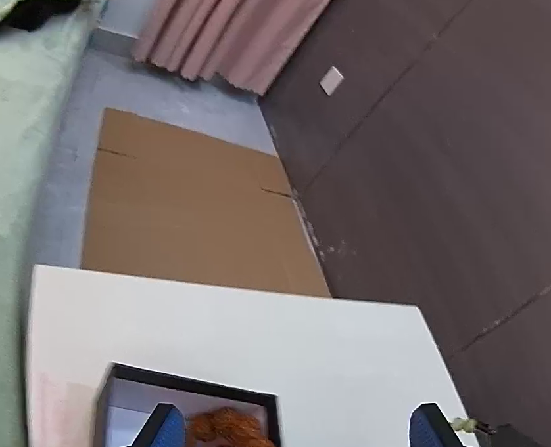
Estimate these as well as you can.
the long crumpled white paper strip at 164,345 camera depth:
long crumpled white paper strip not found
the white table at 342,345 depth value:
38 cm
